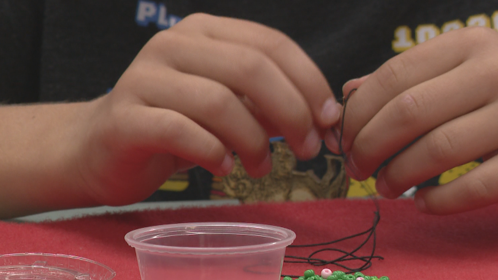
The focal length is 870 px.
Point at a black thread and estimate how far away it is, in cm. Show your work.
Pixel: (344, 253)
Endpoints: (338, 266), (356, 89)
Size in pixels = √((356 − 338)² + (266 − 89)²) = 178 px
Physical size ≈ 7.8 cm
Distance = focal length × physical size ÷ size in pixels = 870 × 7.8 ÷ 178 = 38.1 cm
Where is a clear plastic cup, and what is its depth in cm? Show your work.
Pixel: (210, 269)
Endpoints: (139, 269), (282, 268)
Size in pixels = √((282 − 139)² + (269 − 268)²) = 143 px
Physical size ≈ 5.0 cm
Distance = focal length × physical size ÷ size in pixels = 870 × 5.0 ÷ 143 = 30.4 cm
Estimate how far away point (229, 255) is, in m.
0.301
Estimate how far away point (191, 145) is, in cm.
38.6
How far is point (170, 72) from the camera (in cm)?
39.6
